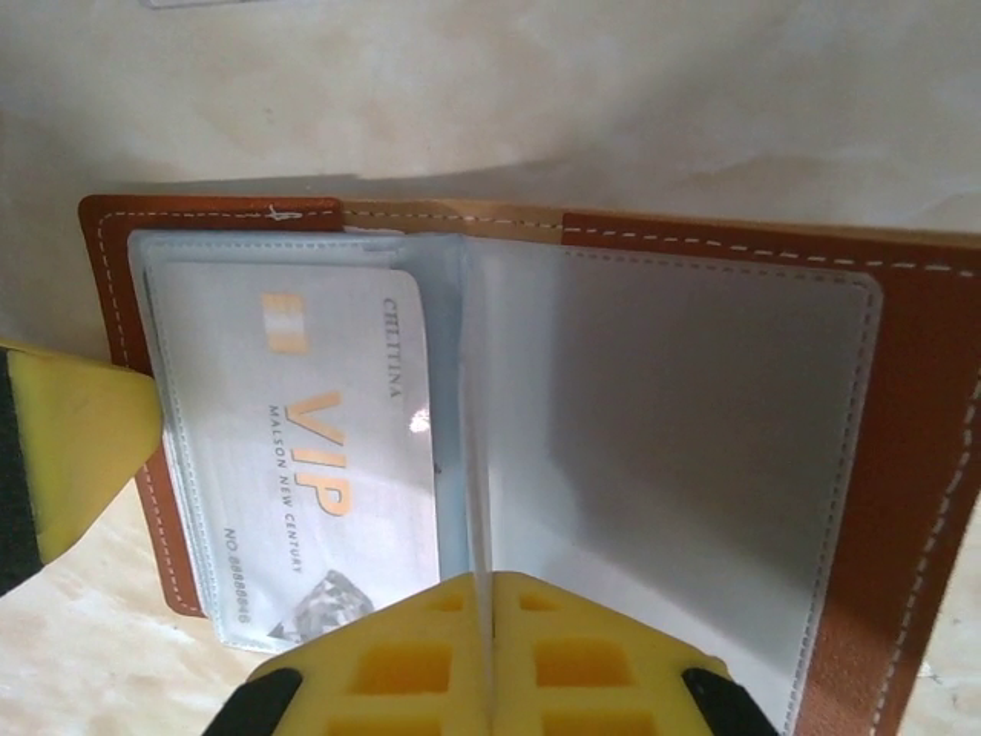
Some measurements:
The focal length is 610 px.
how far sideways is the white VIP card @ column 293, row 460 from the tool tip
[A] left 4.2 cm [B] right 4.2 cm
A
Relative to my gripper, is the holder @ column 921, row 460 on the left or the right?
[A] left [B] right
B
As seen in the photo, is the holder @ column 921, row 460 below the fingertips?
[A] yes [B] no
B
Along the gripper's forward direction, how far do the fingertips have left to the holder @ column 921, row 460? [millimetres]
19 mm.
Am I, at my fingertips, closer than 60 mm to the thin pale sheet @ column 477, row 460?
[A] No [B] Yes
B
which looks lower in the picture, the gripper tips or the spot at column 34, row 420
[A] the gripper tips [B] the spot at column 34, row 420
A
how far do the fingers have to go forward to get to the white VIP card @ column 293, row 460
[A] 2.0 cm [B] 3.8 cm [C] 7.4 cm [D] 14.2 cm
B
